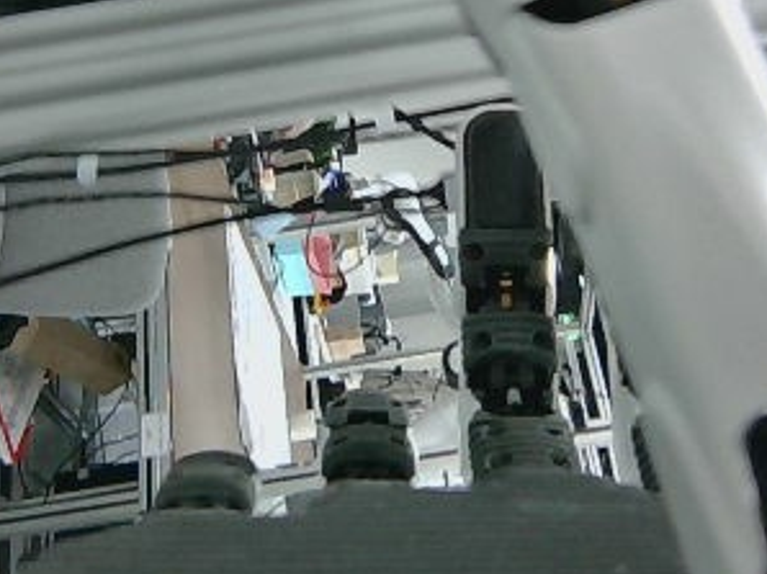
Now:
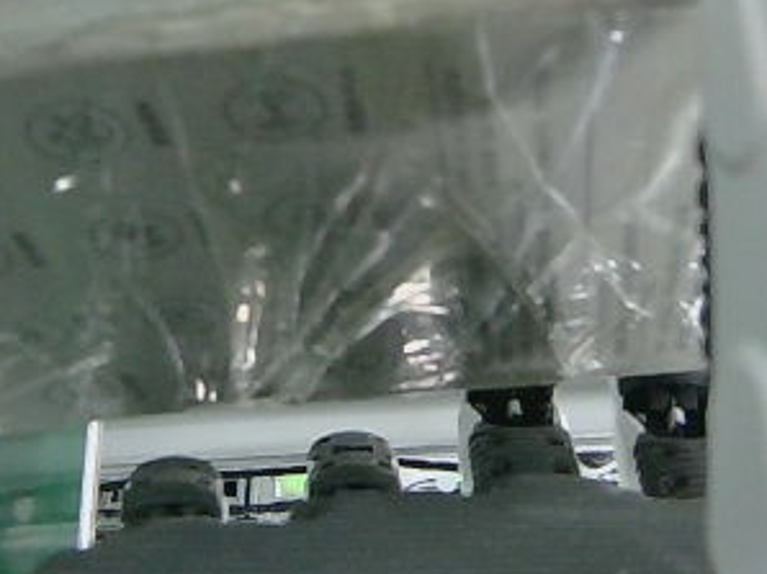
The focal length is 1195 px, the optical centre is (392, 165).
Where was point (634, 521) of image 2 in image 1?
on the gripper
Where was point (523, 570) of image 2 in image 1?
on the gripper
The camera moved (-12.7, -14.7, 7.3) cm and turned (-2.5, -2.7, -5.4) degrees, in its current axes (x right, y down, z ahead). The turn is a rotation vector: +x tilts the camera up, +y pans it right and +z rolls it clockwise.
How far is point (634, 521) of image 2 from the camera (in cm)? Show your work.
Same point in image 1: it moves with the camera, so can't triangulate
Depth by eye ≈ 10.6 cm
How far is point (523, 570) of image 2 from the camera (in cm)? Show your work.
Same point in image 1: it moves with the camera, so can't triangulate
Depth by eye ≈ 9.9 cm
